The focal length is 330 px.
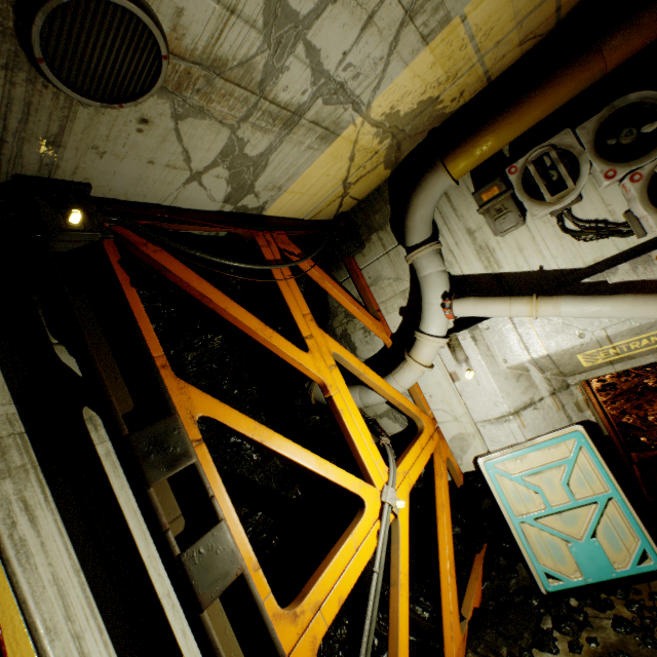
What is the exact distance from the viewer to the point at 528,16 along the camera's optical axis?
3793 mm

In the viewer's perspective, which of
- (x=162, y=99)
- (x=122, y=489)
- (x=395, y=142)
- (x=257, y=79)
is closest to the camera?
(x=162, y=99)

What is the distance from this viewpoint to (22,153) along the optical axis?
258cm

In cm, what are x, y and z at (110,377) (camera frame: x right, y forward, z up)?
(-194, 292, -43)

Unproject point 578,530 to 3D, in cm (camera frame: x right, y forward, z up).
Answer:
(365, 480, -295)

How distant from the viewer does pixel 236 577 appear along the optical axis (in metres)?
2.82

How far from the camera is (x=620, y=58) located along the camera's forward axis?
3.83 meters

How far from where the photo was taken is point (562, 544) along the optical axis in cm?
482

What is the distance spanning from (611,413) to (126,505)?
1049 centimetres

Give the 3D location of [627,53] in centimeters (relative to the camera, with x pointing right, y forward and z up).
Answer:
(346, 380, 318)

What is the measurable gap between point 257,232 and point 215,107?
1.94 meters

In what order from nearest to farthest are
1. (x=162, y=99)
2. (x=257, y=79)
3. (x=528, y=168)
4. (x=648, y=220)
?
1. (x=162, y=99)
2. (x=257, y=79)
3. (x=648, y=220)
4. (x=528, y=168)

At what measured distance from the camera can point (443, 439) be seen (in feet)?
21.5

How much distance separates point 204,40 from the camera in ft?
7.95

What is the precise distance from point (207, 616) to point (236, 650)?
20.4 inches

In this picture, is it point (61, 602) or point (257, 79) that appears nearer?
point (61, 602)

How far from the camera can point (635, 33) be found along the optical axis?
3.66 m

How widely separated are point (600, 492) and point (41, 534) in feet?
21.3

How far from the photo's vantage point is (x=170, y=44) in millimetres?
2346

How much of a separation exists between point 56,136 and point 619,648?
7877 millimetres

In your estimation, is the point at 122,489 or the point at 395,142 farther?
the point at 395,142

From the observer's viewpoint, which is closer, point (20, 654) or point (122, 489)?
point (20, 654)

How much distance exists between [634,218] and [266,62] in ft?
16.3
